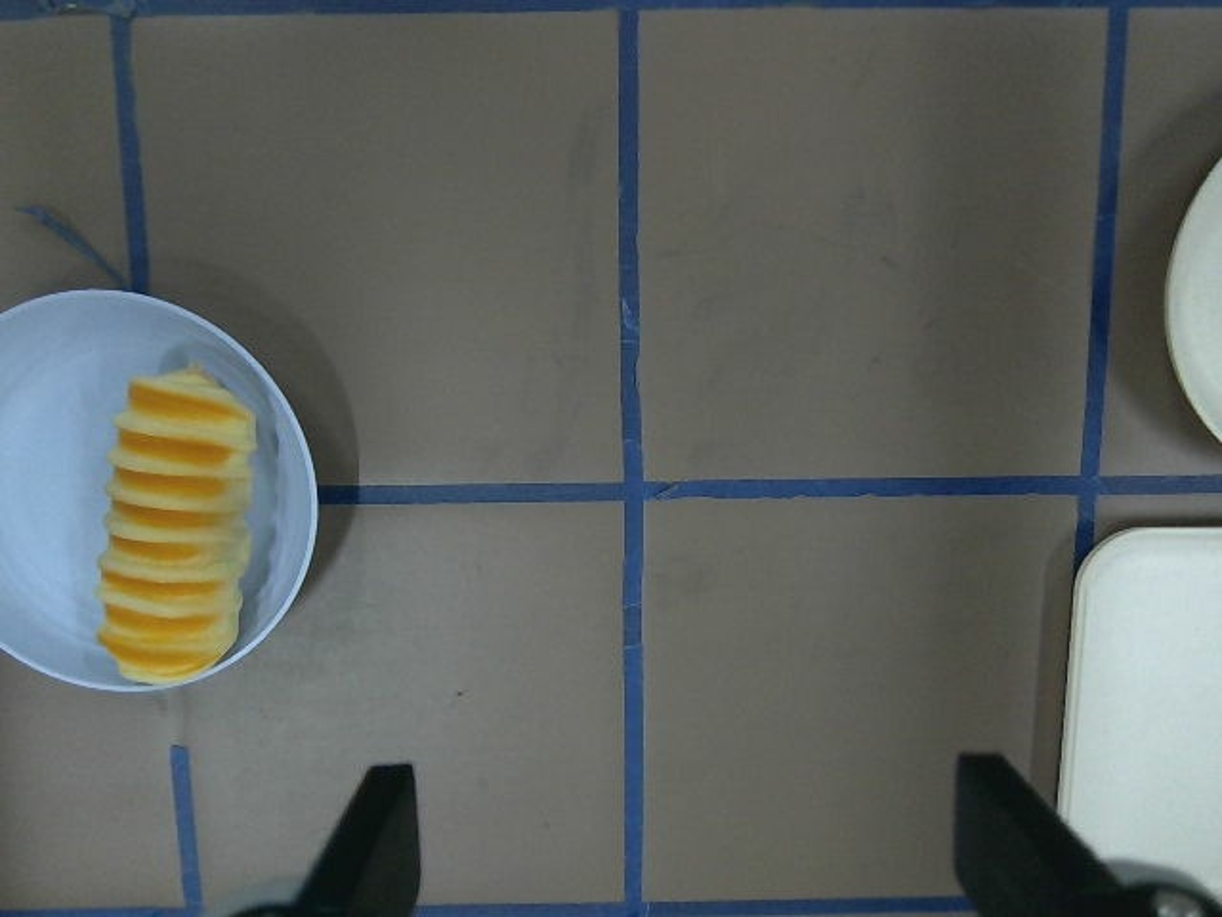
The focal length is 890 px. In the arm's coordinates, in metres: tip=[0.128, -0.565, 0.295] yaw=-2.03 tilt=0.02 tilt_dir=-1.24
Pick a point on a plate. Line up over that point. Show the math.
Plate: pixel (1138, 797)
Spot straight below the gripper: (636, 520)
Error right in the picture ≈ 0.271 m
Error up in the picture ≈ -0.162 m
Picture right, in the arm's axes = (cos(yaw), sin(yaw)) = (cos(-2.03), sin(-2.03)) = (-0.443, -0.896)
Picture up, in the arm's axes = (-sin(yaw), cos(yaw)) = (0.896, -0.443)
Move = error right · picture right + error up · picture up = 0.271 · (-0.443, -0.896) + (-0.162) · (0.896, -0.443) = (-0.265, -0.171) m
Goal = tip + move = (0.128, -0.565) + (-0.265, -0.171) = (-0.137, -0.736) m
Length of the move = √((-0.265)² + (-0.171)²) = 0.315 m
Already lined up (within 0.02 m)? 0.315 ≥ 0.02, so no
